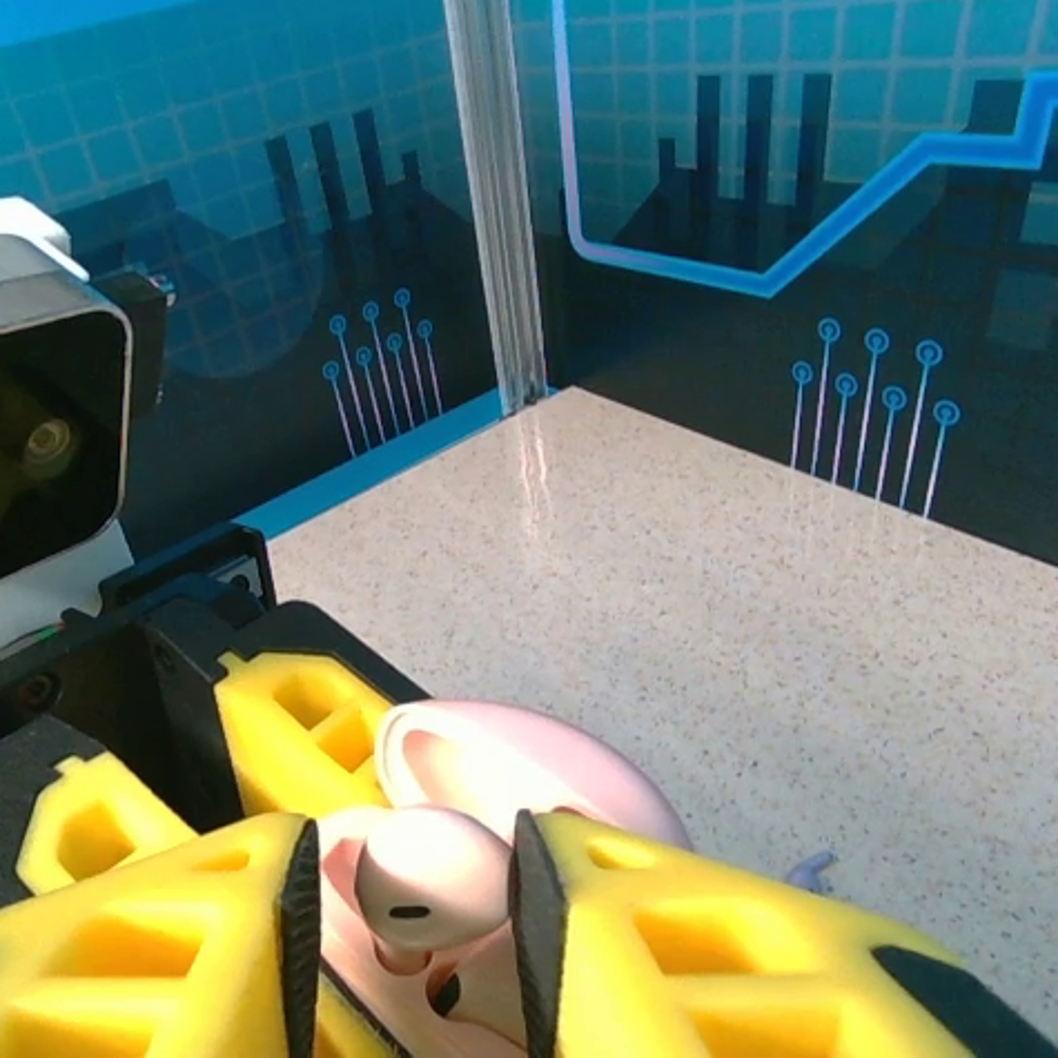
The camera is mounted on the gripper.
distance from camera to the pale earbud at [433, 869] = 9 cm.
